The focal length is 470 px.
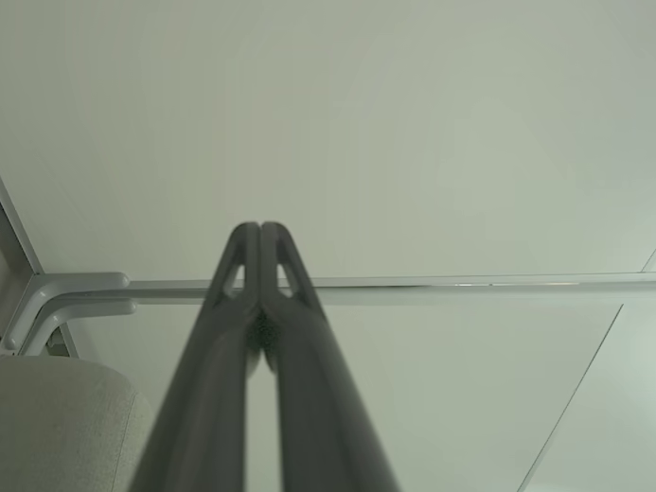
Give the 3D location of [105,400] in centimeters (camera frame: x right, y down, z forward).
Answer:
(-31.6, 22.2, 64.2)

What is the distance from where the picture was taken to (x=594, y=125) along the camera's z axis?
731mm

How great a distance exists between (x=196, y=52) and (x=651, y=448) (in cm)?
155.8

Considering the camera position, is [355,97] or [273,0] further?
[355,97]

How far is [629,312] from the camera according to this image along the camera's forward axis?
991 mm

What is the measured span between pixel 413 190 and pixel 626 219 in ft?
1.312

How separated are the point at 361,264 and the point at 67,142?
0.543 metres

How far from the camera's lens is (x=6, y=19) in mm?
522

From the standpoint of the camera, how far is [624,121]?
0.733 metres

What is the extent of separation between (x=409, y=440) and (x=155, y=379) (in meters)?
0.658

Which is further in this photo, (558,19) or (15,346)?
(15,346)

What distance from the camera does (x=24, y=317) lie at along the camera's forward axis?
2.676 ft

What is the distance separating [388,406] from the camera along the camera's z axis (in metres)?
1.141

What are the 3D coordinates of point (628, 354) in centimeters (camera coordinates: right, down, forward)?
(64.7, 23.2, 108.2)

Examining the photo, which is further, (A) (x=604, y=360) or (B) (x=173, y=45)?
(A) (x=604, y=360)

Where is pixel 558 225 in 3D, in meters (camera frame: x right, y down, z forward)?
(0.406, -0.038, 0.857)

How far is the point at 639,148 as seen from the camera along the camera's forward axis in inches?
30.27

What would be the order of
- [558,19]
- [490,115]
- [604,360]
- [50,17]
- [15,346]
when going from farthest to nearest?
[604,360] > [15,346] > [490,115] > [558,19] > [50,17]

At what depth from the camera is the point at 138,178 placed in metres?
0.701

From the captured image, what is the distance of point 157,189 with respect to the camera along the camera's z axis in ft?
2.361

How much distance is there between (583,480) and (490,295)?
2.984ft

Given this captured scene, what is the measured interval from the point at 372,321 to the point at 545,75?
53.0 cm

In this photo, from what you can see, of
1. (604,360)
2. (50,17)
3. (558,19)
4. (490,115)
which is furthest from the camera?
(604,360)
